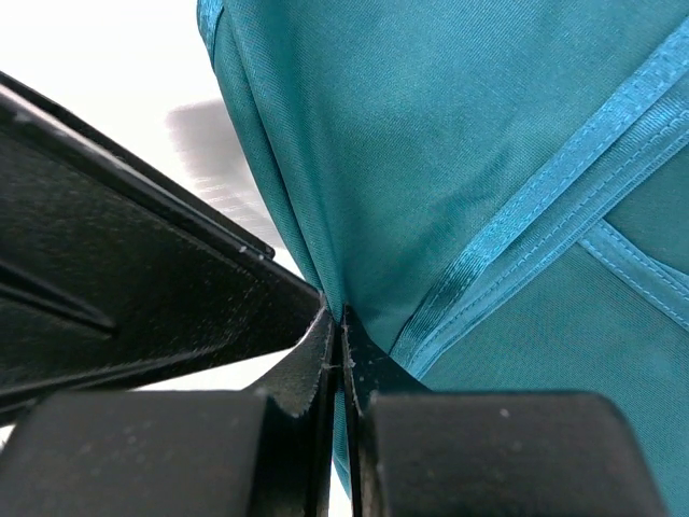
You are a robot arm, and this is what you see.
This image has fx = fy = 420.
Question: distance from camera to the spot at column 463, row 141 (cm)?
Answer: 12.8cm

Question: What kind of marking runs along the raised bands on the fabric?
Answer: Lines of stitching run along the bands.

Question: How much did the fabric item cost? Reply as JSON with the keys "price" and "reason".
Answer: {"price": null, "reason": "The photo can't show what the item cost."}

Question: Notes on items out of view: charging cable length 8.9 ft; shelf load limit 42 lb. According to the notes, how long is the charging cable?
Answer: 8.9 ft

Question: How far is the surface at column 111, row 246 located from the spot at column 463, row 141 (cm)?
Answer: 10.1cm

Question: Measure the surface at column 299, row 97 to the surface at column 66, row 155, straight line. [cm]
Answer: 8.2cm

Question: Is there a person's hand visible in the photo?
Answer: No, there is no hand in view.

